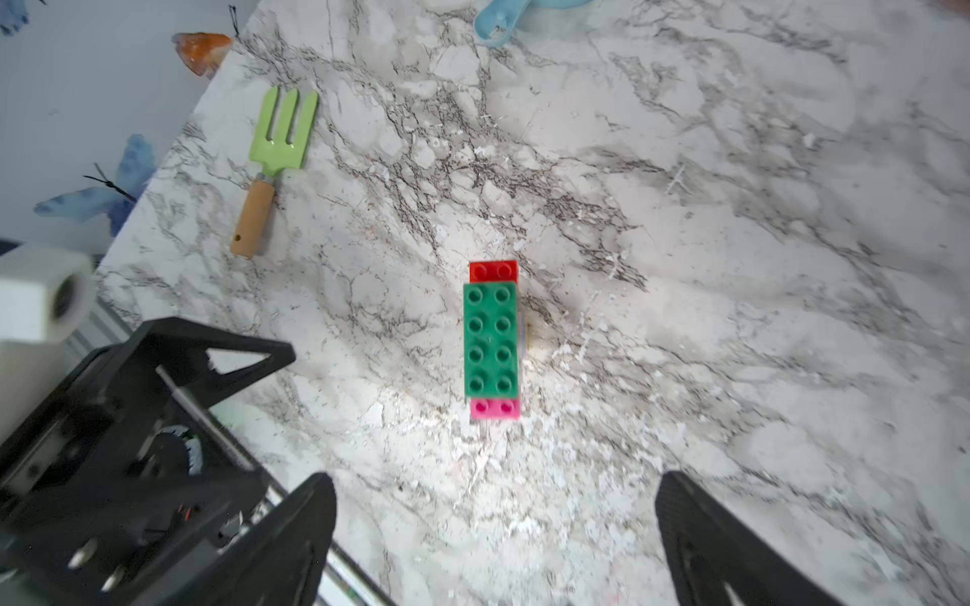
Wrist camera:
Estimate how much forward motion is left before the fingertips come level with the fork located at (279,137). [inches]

Roughly 14.2 in.

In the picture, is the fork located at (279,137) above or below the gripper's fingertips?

In the picture, the fork located at (279,137) is above the gripper's fingertips.

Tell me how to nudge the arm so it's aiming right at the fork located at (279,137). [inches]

9.5 in left and 2.8 in up, then it's aligned.

